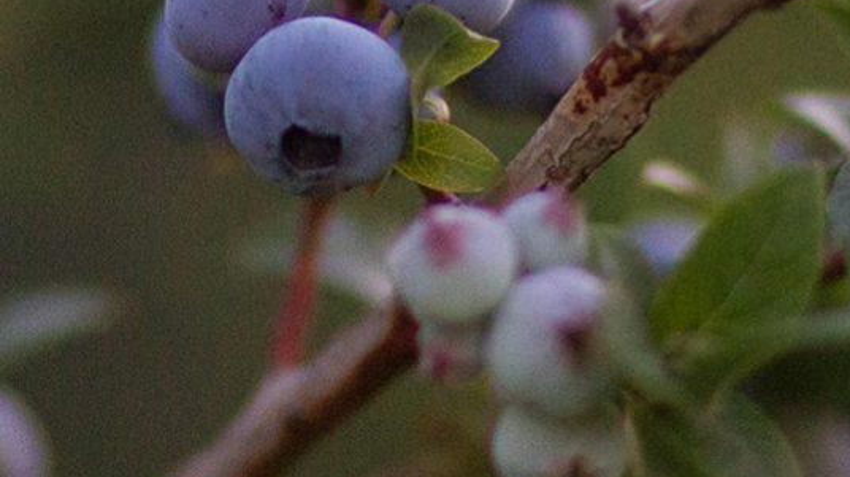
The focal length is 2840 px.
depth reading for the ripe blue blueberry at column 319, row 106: 22.1 cm
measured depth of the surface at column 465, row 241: 21.2 cm
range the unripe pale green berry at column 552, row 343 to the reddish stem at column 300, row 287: 6.8 cm
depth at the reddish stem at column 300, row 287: 27.2 cm
